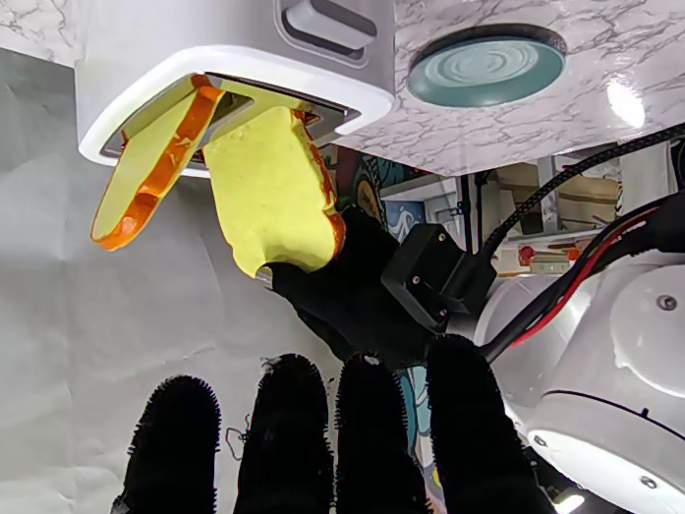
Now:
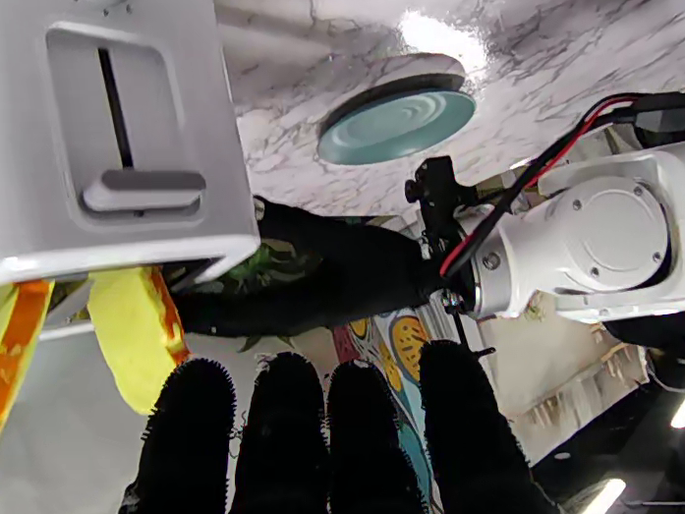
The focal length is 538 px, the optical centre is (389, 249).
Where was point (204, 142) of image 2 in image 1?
[375, 2]
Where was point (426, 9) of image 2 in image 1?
out of view
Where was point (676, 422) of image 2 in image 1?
hidden
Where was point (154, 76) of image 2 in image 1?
out of view
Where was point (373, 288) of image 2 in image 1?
moved
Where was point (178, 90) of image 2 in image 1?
out of view
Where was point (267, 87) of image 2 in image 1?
hidden
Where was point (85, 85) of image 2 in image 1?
out of view
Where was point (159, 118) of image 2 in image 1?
out of view
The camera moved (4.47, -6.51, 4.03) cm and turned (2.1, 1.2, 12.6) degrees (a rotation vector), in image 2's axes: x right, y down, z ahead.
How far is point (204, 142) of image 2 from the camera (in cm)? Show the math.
Match in image 1: (375, 2)
Lens distortion: small
Corrected for the turn = (375, 2) rotated by (-2.1, -1.2, -12.6) degrees = (313, 35)
Disparity in x = 313 - 204 = 109 px
Pixels from centre = 313 - 389 = -76 px
Depth = (focal length × move right - pixels from centre × move ahead) / disparity = (538 × 4.47 - (-76) × 4.03) / 109 = (2404.86 - (-306.28)) / 109 = 2711.14 / 109 = 24.9 cm
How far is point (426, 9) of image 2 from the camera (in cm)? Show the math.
Match in image 1: out of view, so can't triangulate
Estimated depth ≈ 41.4 cm
